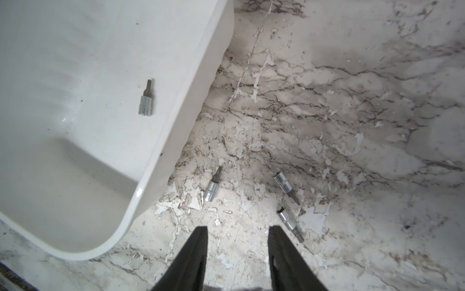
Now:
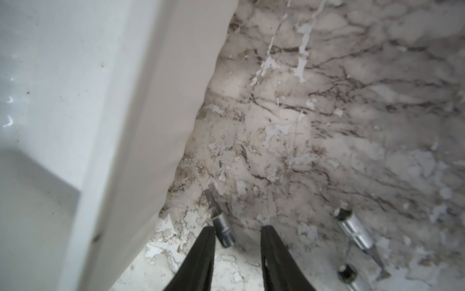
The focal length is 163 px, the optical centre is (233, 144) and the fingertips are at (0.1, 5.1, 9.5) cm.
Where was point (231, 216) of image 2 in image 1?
[214, 181]
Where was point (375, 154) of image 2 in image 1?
[293, 141]
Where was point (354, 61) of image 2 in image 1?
[281, 93]
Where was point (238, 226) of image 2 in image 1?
[219, 187]
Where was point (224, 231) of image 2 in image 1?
[212, 189]
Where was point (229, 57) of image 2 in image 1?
[216, 87]
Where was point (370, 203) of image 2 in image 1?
[292, 169]
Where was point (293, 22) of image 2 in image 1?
[250, 71]
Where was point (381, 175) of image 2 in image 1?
[297, 153]
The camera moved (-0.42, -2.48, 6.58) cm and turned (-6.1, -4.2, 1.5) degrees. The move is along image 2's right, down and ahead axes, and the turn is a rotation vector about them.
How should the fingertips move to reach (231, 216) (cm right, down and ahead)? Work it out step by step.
Match in image 1: (214, 181)
Lens distortion: small
Without the rotation = (214, 181) rotated by (6.1, 4.2, -1.5) degrees = (227, 163)
Disparity in y = 163 - 216 = -53 px
Pixels from centre = 163 - 144 = 19 px
Depth = (focal length * move down - pixels from centre * move ahead) / disparity = (163 * (-2.48) - 19 * 6.58) / (-53) = (-404.24 - 125.02) / (-53) = -529.26 / (-53) = 10.0 cm
Right of the camera: about -0.1 cm
Down from the camera: about 4.1 cm
From the fingertips = (right, down, depth) - fingertips = (-0.1, 4.1, 10.0) - (0.1, 5.1, 9.5) = (-0.2, -1.0, 0.5) cm
Between the fingers? maybe
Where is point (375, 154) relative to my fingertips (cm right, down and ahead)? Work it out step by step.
Match in image 1: (293, 141)
Lens distortion: small
Without the rotation = (293, 141) rotated by (6.1, 4.2, -1.5) degrees = (307, 121)
Disparity in x = 307 - 375 = -68 px
Pixels from centre = 307 - 233 = 74 px
Depth = (focal length * move right - pixels from centre * move ahead) / disparity = (163 * (-0.42) - 74 * 6.58) / (-68) = (-68.46 - 486.92) / (-68) = -555.38 / (-68) = 8.2 cm
Right of the camera = (x - centre x) * depth / focal length = (375 - 233) * 8.2 / 163 = 7.1 cm
Down from the camera = (y - centre y) * depth / focal length = (154 - 144) * 8.2 / 163 = 0.5 cm
From the fingertips = (right, down, depth) - fingertips = (7.1, 0.5, 8.2) - (0.1, 5.1, 9.5) = (7.0, -4.6, -1.3) cm
Between the fingers? no
